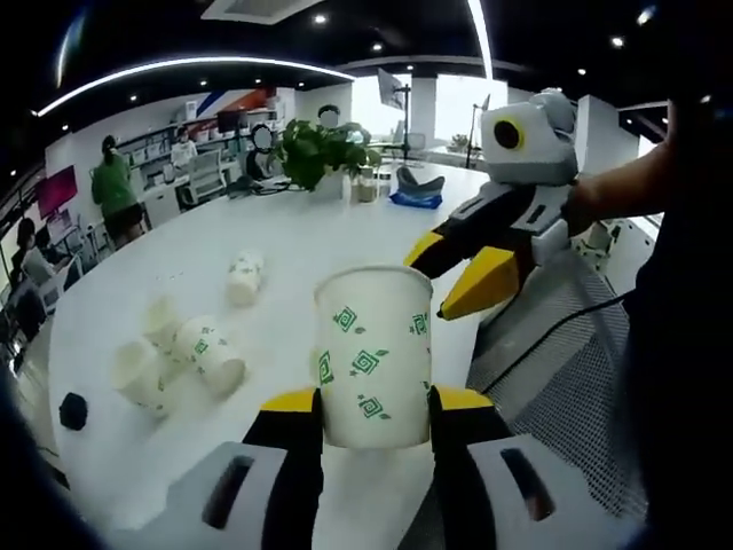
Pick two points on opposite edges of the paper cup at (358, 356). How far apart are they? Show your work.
True size: about 5.1 cm
Edge pixels: (318, 356), (430, 356)
Size in the image = 430 - 318 = 112 px
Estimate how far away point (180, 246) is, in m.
0.556
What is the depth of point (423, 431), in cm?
8.6
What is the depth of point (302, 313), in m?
0.356
